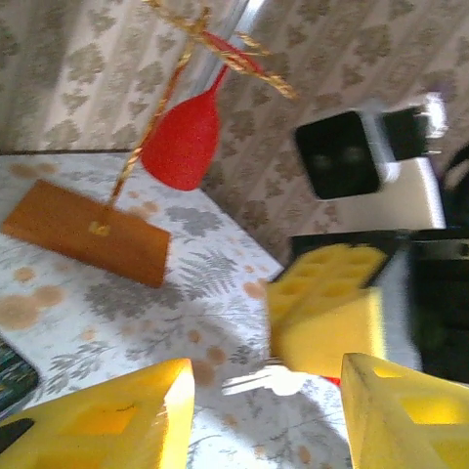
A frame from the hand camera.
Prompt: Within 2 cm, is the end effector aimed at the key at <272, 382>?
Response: no

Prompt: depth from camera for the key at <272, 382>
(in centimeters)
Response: 13.6

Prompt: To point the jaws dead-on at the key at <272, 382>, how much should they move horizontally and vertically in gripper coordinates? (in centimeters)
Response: right 0.2 / down 3.5

